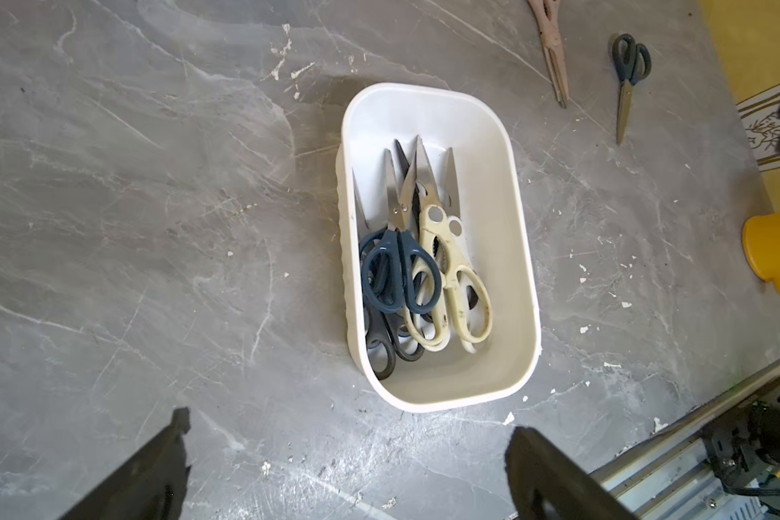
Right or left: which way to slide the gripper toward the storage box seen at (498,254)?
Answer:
right
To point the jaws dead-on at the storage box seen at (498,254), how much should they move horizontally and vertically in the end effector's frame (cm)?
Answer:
14.5 to the right, 5.5 down
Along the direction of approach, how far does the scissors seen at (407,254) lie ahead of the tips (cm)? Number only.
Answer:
19.3
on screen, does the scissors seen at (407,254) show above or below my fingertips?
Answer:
above
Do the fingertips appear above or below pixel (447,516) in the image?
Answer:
above
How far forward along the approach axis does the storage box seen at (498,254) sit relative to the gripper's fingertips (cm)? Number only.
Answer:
22.0
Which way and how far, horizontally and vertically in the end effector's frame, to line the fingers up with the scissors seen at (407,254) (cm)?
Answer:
5.3 to the right, 4.1 down
